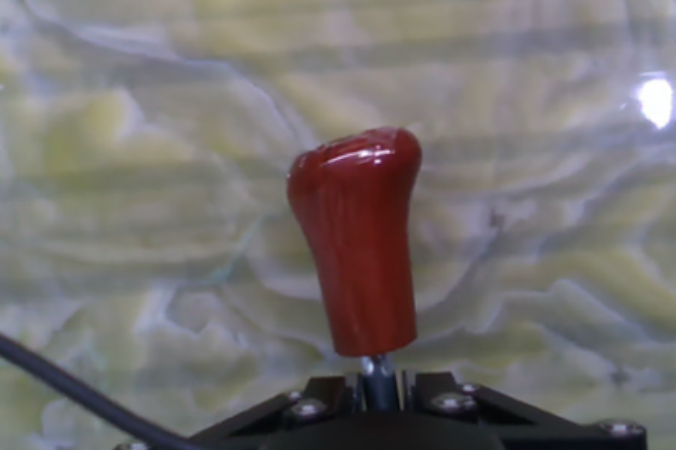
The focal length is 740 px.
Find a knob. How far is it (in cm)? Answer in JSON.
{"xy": [351, 179], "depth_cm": 20.0}
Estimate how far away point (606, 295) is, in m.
0.30
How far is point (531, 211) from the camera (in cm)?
29.5
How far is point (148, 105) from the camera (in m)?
0.29
